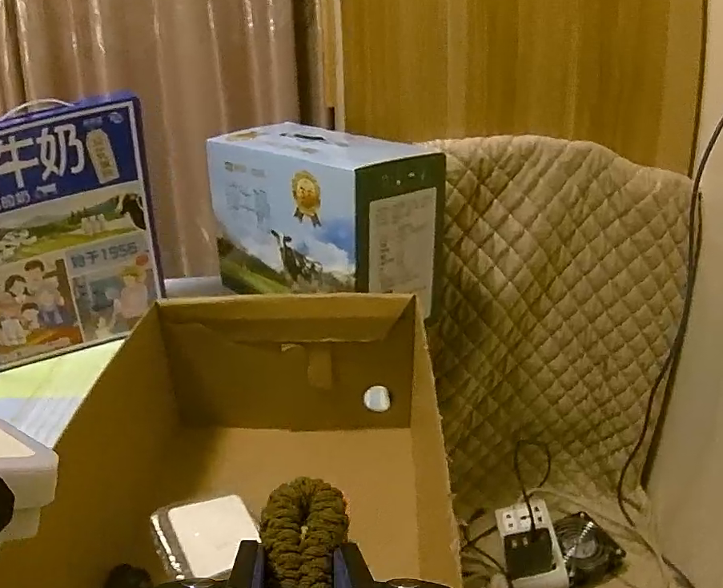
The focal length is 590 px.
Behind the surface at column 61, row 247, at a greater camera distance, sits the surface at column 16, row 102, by 80.1cm.
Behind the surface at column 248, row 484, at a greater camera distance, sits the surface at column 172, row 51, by 99.8cm.
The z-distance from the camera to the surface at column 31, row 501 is 14.8cm.
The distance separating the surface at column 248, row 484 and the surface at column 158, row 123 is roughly 131.8cm.
